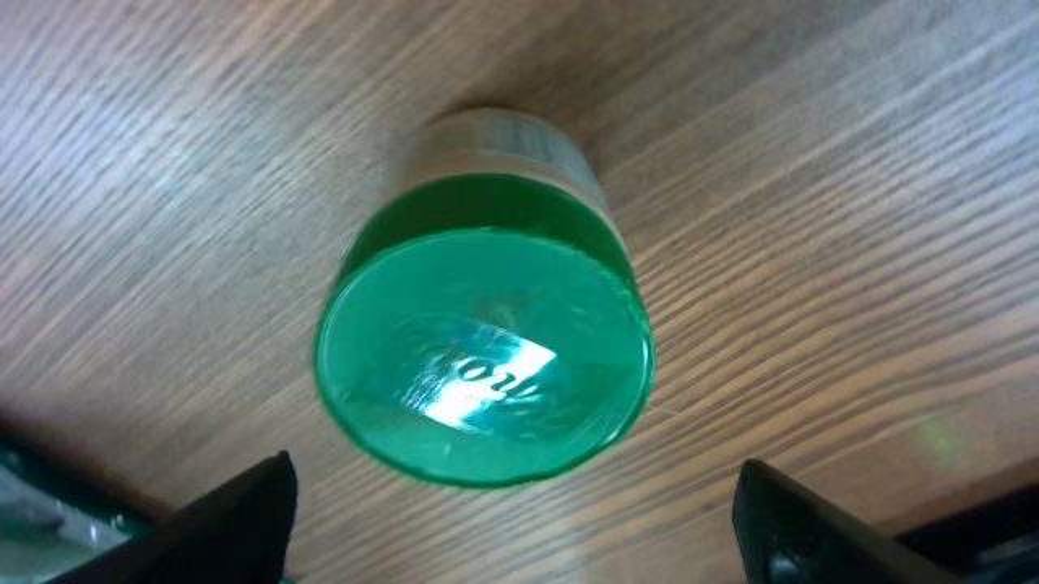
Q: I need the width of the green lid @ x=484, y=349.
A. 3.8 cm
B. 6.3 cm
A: B
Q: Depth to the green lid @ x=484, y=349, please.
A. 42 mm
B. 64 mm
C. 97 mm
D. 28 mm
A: C
